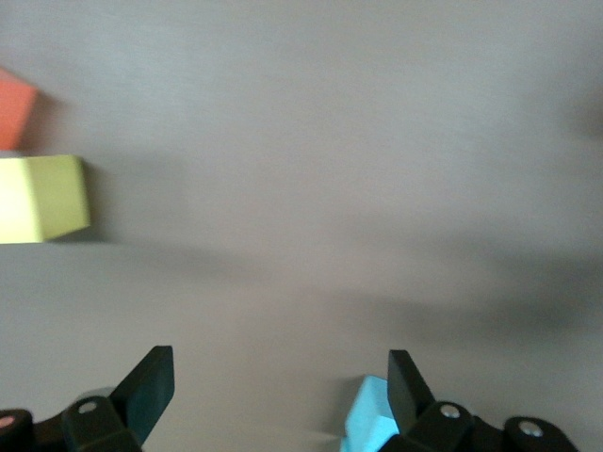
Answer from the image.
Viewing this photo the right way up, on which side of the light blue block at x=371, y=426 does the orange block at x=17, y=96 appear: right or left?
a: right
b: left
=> b: left
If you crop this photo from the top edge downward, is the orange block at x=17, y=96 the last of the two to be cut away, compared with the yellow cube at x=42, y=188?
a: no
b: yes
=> a: no
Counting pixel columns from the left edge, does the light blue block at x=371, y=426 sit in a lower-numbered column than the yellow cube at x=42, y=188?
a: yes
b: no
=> b: no
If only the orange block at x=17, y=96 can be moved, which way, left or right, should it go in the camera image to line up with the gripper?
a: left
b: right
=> b: right
